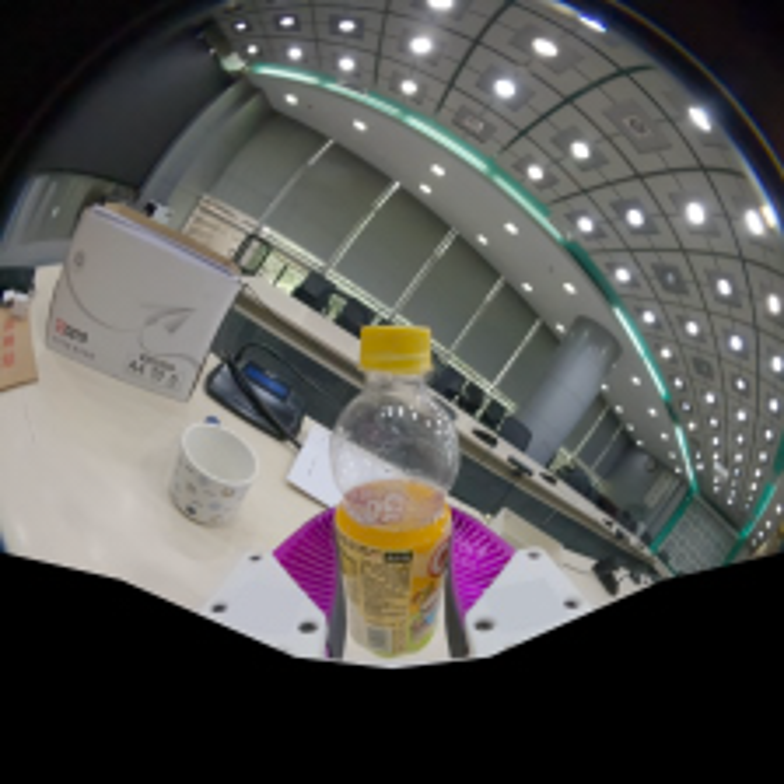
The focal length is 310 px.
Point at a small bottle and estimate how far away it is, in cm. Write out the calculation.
Location: (393, 449)
Endpoints: (344, 491), (446, 491)
Apparent span = 446 - 344 = 102 px
True span ≈ 3.6 cm
Depth = focal length · true span / apparent span = 310 · 3.6 / 102 = 10.9 cm
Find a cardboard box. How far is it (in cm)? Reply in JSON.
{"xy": [152, 288], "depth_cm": 29.8}
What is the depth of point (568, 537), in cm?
260.4
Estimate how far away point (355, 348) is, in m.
2.12
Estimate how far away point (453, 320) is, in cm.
553.4
